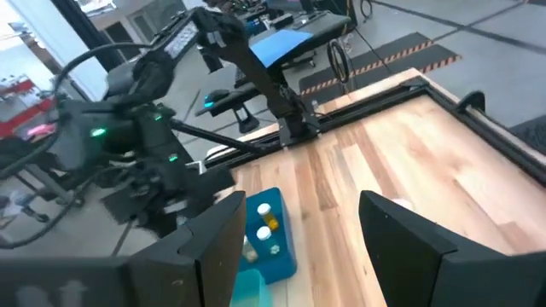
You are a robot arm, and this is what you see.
**How far should I advance the hand so its fingertips are level with the white cap at <264, 231>? Round it.**
34 cm.

**On which side, left or right, of the fingers is the white cap at <264, 231>?**
Left.

**you need to point at the white cap at <264, 231> - up or down in your camera picture?**
Down.

